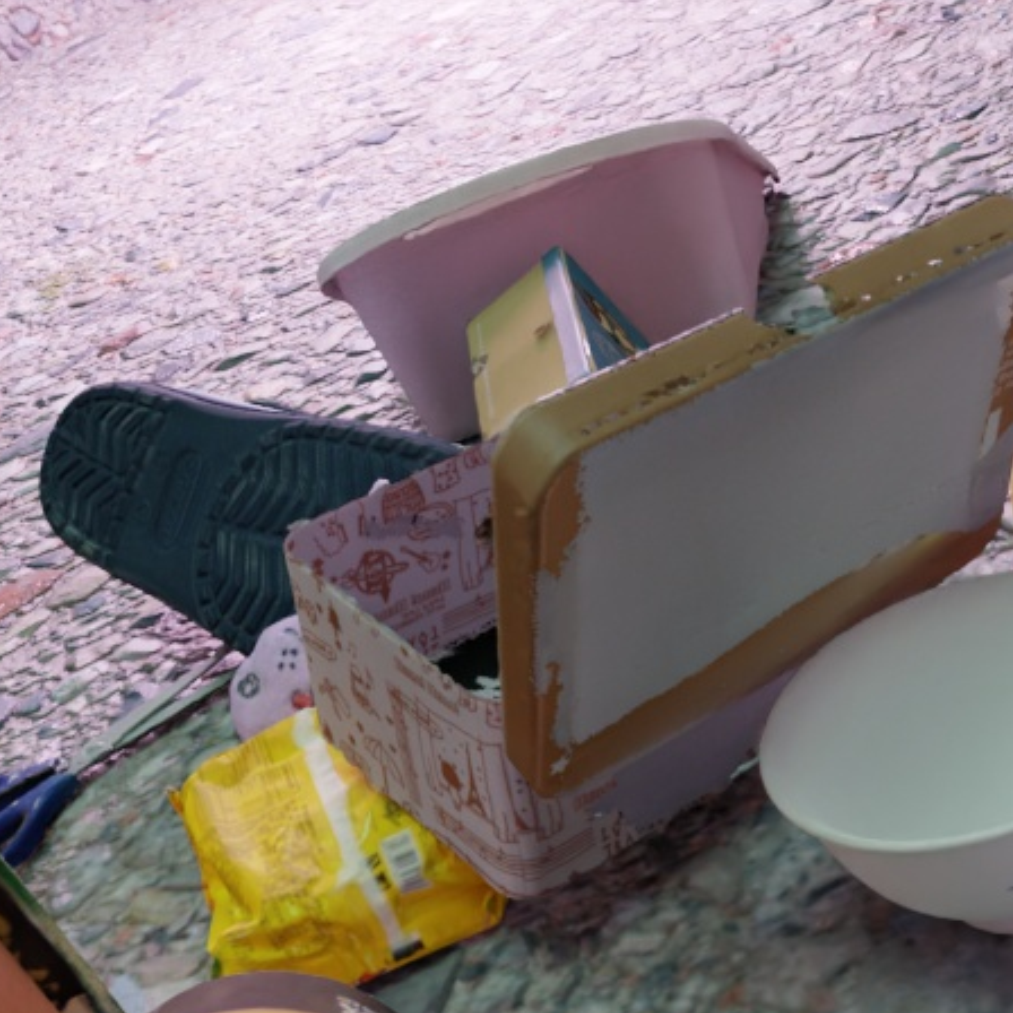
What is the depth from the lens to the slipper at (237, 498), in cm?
86.5
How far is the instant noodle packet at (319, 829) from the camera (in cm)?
68.6
